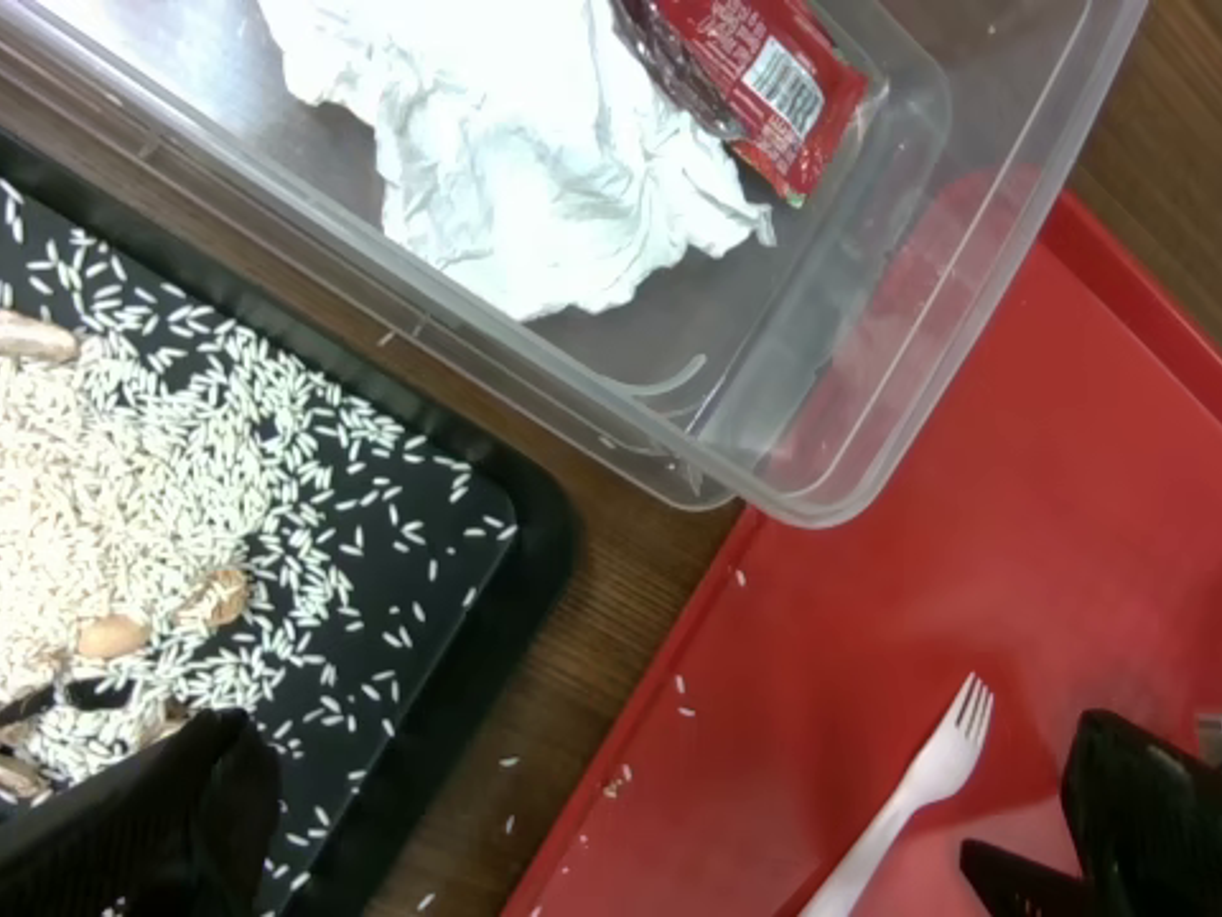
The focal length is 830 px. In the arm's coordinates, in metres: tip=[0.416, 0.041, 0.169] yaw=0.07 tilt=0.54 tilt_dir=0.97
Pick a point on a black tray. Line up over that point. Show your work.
Black tray: pixel (492, 594)
Going straight down, the gripper lands at: (471, 543)
Error right in the picture ~ 0.007 m
Error up in the picture ~ -0.018 m
Picture right, in the arm's axes = (cos(yaw), sin(yaw)) = (cos(0.07), sin(0.07)) = (0.998, 0.070)
Picture up, in the arm's axes = (-sin(yaw), cos(yaw)) = (-0.070, 0.998)
Move = error right * picture right + error up * picture up = 0.007 * (0.998, 0.070) + (-0.018) * (-0.070, 0.998) = (0.008, -0.017) m
Target = tip + move = (0.416, 0.041) + (0.008, -0.017) = (0.424, 0.024) m
Length of the move = sqrt(0.008**2 + (-0.017)**2) = 0.019 m
Already lined up (within 0.02 m)? 0.019 < 0.02, so yes
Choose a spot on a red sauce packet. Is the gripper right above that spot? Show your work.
Red sauce packet: pixel (790, 87)
Going straight down, the gripper lands at: (471, 543)
Error right in the picture ~ 0.100 m
Error up in the picture ~ 0.149 m
Picture right, in the arm's axes = (cos(yaw), sin(yaw)) = (cos(0.07), sin(0.07)) = (0.998, 0.070)
Picture up, in the arm's axes = (-sin(yaw), cos(yaw)) = (-0.070, 0.998)
Move = error right * picture right + error up * picture up = 0.100 * (0.998, 0.070) + 0.149 * (-0.070, 0.998) = (0.089, 0.156) m
Target = tip + move = (0.416, 0.041) + (0.089, 0.156) = (0.505, 0.197) m
Length of the move = sqrt(0.089**2 + 0.156**2) = 0.180 m
Lined up (within 0.02 m)? 0.180 >= 0.02, so no
